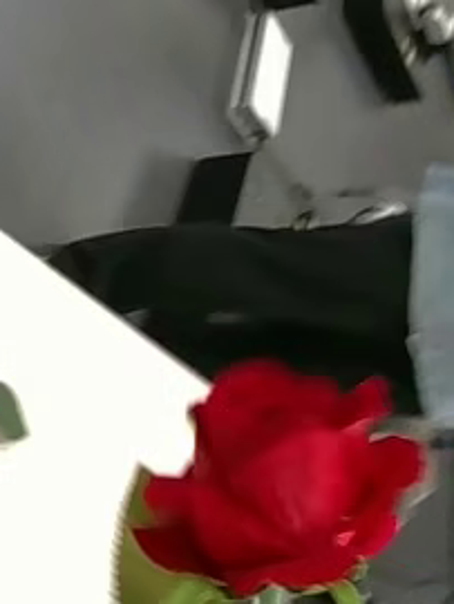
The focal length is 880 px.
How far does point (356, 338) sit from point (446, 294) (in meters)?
0.153

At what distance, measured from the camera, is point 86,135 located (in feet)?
6.544

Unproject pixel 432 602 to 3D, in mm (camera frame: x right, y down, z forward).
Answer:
(805, 1164, 3539)

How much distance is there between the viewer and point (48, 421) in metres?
0.696

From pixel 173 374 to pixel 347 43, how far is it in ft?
9.702

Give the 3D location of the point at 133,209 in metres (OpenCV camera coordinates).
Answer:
(-0.230, -0.232, 2.161)

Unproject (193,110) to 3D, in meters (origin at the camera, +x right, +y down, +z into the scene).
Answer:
(-0.093, -0.536, 2.414)

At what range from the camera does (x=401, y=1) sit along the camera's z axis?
3.667m

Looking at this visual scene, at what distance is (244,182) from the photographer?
229.5cm

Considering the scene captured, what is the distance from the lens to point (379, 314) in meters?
1.205

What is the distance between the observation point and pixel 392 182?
3976 mm

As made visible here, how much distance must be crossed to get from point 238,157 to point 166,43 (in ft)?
1.185

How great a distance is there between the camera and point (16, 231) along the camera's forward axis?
1797 millimetres

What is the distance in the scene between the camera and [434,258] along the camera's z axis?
115.6cm

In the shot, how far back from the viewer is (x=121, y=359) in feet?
2.583

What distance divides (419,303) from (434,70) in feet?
12.599
